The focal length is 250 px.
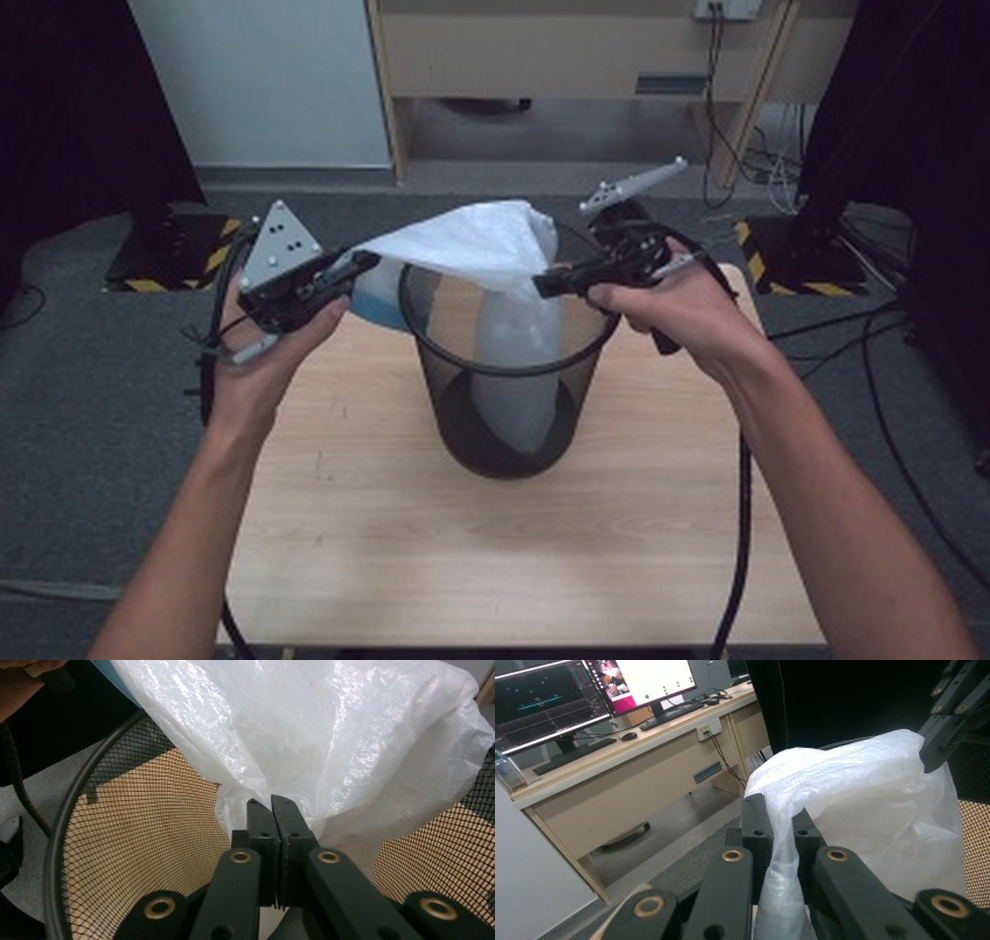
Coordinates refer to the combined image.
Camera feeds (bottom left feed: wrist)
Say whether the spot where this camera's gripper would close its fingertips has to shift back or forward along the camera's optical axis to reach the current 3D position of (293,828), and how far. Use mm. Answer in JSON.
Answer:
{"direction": "back", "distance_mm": 30}

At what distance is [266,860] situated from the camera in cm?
8.0

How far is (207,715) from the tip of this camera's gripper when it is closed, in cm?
5.2

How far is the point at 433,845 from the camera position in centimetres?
35.9

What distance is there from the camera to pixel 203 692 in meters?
0.118

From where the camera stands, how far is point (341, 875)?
0.061 m

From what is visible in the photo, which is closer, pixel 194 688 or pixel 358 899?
pixel 358 899

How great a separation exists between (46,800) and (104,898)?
51.35 inches

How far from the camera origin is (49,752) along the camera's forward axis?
1267mm

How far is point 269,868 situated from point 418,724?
0.343 feet

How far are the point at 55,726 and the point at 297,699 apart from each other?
145.1 cm

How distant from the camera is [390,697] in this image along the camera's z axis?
124mm

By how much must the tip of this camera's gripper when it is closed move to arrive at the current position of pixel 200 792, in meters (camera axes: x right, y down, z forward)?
(-0.098, -0.021, 0.373)

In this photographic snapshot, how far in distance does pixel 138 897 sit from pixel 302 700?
1.244 feet

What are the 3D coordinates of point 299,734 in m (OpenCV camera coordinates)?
(0.027, -0.034, 0.129)

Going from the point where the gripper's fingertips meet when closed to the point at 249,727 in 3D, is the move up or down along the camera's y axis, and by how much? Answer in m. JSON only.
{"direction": "up", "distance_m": 0.040}

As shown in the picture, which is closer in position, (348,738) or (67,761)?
(348,738)

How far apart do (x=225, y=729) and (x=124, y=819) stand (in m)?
0.432

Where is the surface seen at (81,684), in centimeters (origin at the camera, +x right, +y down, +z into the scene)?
(-75.4, -52.8, 114.6)

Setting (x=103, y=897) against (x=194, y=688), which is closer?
(x=194, y=688)

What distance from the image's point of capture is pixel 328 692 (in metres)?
0.137

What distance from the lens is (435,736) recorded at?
13.2 cm

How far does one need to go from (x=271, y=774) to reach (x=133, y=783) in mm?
471

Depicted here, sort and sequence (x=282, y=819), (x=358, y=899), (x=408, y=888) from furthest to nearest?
(x=408, y=888) → (x=282, y=819) → (x=358, y=899)

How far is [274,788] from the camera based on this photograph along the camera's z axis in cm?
12.5

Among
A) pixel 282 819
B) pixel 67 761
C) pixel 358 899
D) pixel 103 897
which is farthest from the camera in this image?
pixel 67 761

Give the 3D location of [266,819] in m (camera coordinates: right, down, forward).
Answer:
(0.007, 0.007, 0.092)
